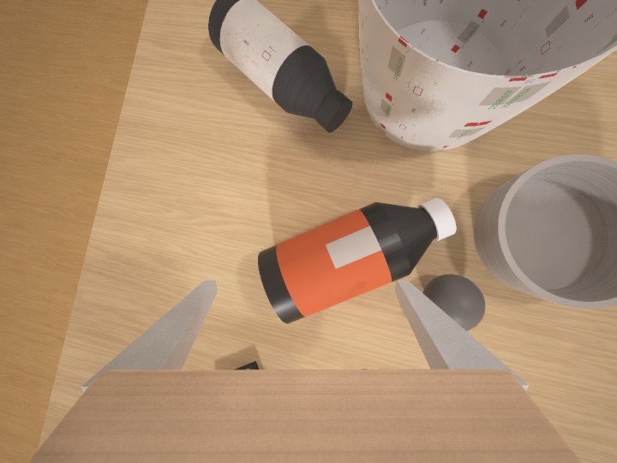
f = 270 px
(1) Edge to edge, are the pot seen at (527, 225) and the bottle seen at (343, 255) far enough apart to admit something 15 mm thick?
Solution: Yep.
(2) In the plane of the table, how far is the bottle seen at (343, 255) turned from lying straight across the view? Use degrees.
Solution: 23
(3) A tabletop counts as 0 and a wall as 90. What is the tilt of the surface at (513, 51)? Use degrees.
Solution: 82
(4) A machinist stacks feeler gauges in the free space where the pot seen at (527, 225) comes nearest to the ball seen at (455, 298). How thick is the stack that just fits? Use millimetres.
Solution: 20
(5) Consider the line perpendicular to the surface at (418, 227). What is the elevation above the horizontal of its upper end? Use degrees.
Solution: 58
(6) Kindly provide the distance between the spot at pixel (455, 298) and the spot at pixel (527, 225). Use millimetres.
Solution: 95
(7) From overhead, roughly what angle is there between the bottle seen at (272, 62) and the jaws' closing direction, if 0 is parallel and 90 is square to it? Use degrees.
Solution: 45
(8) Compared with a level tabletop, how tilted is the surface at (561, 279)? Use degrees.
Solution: 0
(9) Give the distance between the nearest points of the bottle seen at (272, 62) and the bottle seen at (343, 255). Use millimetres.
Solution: 71
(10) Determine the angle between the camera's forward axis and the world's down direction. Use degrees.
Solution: 8
